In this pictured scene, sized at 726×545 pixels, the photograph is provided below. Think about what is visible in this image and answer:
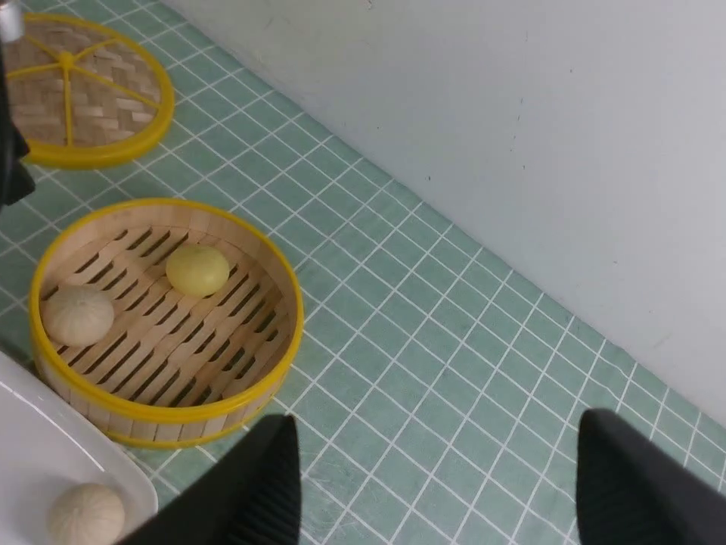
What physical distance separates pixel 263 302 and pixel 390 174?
305mm

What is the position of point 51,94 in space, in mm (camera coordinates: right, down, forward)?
(-327, -187, 757)

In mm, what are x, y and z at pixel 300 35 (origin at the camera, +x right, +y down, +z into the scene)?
(-76, -293, 863)

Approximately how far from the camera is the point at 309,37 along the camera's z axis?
2.816 ft

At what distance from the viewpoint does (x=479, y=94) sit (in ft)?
2.504

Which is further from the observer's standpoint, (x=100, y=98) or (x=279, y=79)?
(x=279, y=79)

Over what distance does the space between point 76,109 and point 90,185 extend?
0.086 meters

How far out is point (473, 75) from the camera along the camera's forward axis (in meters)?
0.755

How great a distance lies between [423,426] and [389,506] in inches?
3.70

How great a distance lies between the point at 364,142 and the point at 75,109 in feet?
1.112

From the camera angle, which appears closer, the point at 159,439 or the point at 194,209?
the point at 159,439

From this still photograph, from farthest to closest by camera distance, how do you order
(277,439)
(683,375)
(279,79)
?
(279,79) > (683,375) > (277,439)

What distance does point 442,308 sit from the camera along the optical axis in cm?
79.5

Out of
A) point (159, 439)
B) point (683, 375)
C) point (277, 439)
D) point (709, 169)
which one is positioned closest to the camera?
point (277, 439)

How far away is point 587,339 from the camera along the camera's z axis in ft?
2.759

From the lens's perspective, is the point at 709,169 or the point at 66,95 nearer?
the point at 709,169

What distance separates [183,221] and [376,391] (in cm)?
25.5

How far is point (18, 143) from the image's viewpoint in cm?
48.4

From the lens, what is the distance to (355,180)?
2.888ft

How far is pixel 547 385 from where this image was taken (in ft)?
2.544

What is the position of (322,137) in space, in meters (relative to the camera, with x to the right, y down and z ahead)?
(-0.053, -0.177, 0.911)

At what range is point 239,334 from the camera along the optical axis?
0.649 metres

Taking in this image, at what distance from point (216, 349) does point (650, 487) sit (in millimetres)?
575
